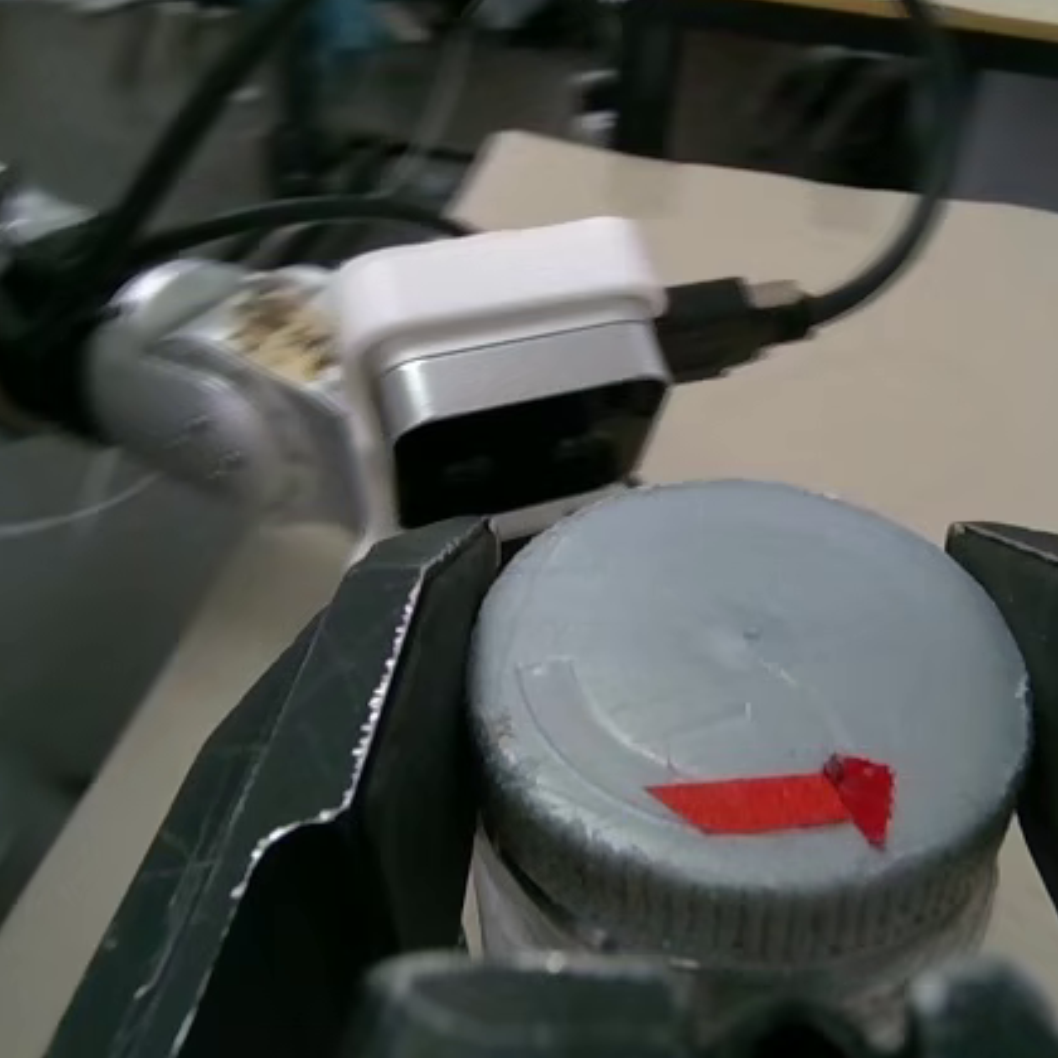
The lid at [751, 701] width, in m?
0.042 metres

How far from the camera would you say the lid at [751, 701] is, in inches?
3.0 inches

